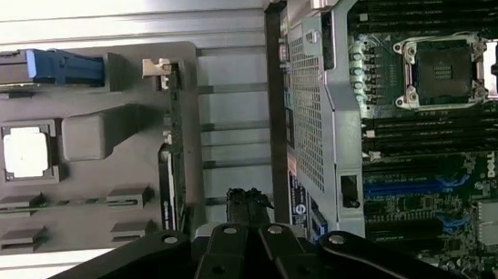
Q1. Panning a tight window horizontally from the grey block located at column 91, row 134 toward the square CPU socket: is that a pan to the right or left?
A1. Right.

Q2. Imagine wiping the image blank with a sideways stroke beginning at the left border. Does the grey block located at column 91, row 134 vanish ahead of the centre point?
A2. Yes.

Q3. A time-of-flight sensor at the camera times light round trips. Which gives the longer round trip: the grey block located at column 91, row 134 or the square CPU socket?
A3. The square CPU socket.

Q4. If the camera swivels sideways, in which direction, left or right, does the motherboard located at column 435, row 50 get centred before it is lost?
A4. Right.

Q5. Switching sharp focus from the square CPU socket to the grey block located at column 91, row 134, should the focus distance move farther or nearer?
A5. Nearer.

